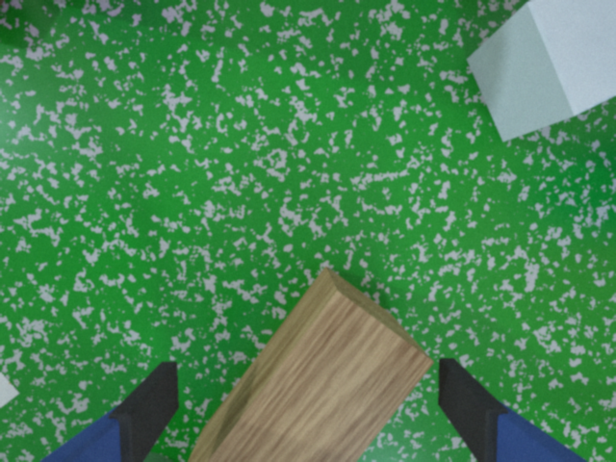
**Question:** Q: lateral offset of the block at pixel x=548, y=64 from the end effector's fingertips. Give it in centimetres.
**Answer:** right: 9.2 centimetres

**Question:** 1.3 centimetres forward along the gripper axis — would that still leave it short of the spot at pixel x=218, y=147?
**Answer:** yes

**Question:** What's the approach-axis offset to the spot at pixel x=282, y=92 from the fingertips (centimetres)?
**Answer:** 3.2 centimetres

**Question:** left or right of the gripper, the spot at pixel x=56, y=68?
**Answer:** left

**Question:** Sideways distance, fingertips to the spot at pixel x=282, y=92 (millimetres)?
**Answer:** left: 13 millimetres

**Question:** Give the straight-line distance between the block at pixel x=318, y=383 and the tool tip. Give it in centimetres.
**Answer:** 1.8 centimetres

